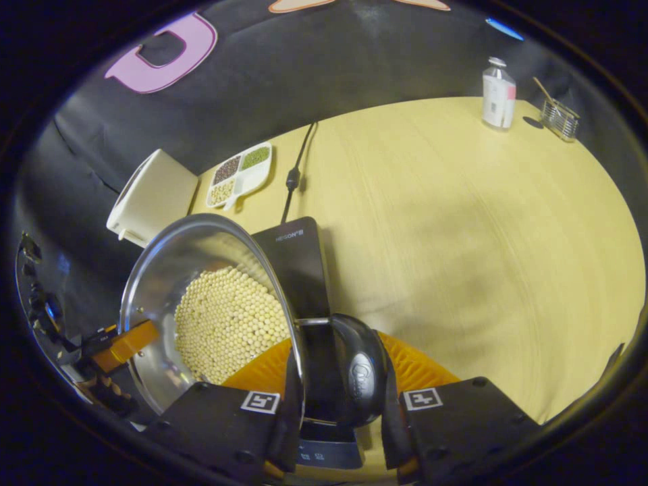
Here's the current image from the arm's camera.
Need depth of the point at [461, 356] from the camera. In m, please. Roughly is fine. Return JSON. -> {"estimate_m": 0.16}
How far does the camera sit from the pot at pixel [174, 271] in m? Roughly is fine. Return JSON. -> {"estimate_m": 0.22}
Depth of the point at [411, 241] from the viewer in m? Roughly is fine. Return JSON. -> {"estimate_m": 0.23}
